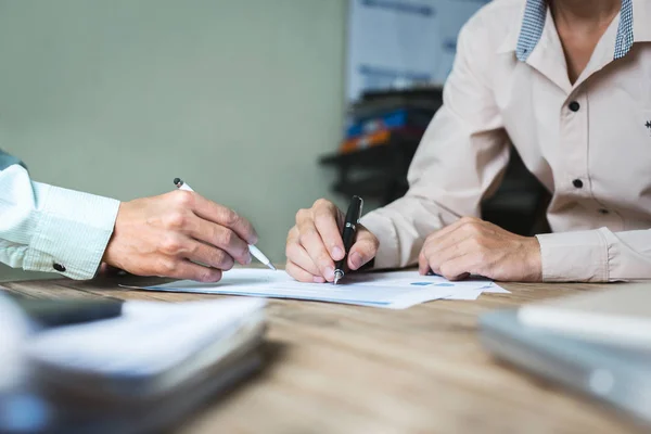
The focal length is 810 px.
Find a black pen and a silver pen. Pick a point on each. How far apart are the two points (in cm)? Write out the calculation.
Black pen: at (348, 234), depth ≈ 87.6 cm
Silver pen: at (251, 246), depth ≈ 85.6 cm
Offset across the image ≈ 10.5 cm
Depth offset = 87.6 - 85.6 = 2.0 cm
Straight-line distance = √(offset across the image² + depth offset²) = √(10.5² + 2.0²) = 10.7 cm
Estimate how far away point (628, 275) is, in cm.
86.9
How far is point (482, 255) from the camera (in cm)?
84.6
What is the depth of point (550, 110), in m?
1.081
